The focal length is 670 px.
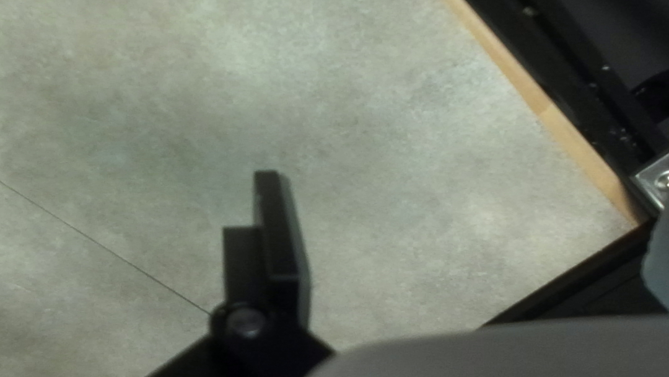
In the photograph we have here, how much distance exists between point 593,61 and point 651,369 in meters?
0.200

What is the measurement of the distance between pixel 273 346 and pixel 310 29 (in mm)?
153

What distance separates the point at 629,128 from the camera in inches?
11.16

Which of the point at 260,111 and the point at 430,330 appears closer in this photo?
the point at 260,111

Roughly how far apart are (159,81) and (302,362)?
0.530 ft

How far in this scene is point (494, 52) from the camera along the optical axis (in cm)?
25.1

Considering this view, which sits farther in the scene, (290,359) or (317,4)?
(317,4)

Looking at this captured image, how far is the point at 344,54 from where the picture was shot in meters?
0.239

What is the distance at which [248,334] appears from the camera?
10.3 centimetres

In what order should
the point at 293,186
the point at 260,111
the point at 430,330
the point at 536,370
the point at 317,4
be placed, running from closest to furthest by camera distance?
the point at 536,370
the point at 317,4
the point at 260,111
the point at 293,186
the point at 430,330

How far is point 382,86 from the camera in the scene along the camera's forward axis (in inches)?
9.81

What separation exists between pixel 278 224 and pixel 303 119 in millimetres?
132

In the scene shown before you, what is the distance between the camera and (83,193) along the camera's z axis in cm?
25.6

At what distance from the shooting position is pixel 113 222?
0.873 feet

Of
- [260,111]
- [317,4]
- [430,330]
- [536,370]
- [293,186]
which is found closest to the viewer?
[536,370]

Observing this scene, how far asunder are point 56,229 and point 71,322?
0.181 ft

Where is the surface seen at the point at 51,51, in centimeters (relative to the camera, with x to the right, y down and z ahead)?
(-9.8, -4.8, 22.1)

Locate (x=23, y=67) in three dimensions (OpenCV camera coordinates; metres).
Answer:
(-0.109, -0.043, 0.222)

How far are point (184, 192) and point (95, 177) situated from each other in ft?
0.116

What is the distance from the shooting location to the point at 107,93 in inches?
9.16

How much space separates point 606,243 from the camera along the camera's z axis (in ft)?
1.019

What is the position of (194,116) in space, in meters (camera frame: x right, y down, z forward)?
(-0.052, -0.027, 0.244)

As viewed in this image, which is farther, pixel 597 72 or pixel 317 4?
pixel 597 72
